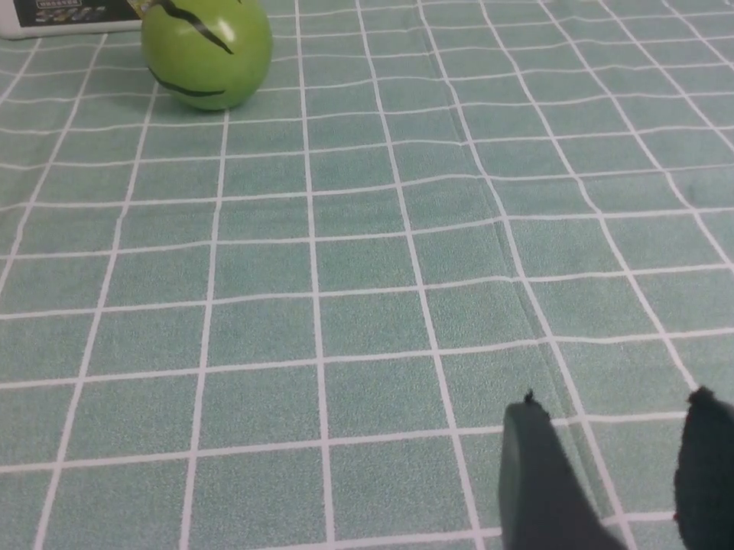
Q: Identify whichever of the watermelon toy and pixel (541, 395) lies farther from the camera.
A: The watermelon toy, it's more distant.
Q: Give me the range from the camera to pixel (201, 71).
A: It's roughly 39.6 cm from the lens.
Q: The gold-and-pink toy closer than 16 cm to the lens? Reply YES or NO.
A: I'd need a view that shows the gold-and-pink toy, and this one doesn't.
